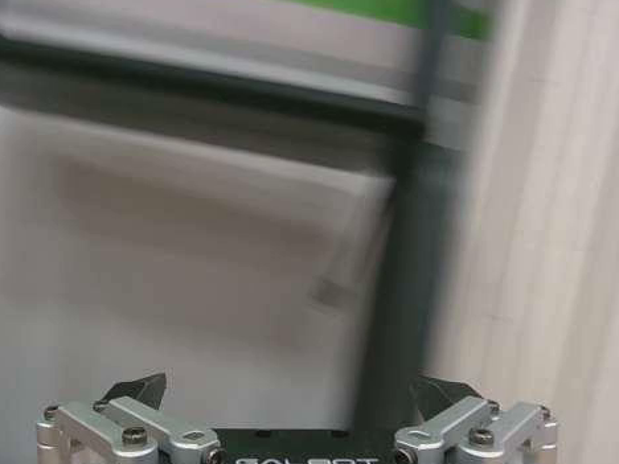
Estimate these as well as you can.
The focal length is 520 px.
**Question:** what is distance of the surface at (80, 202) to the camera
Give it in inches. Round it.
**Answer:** 27

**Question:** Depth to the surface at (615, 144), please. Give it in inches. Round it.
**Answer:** 25

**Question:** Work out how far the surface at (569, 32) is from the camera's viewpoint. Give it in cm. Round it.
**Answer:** 62

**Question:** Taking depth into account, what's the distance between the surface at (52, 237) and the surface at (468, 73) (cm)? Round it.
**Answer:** 61

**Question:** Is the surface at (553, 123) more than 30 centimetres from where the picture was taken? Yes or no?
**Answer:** yes

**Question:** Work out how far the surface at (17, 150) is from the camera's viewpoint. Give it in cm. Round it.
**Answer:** 68

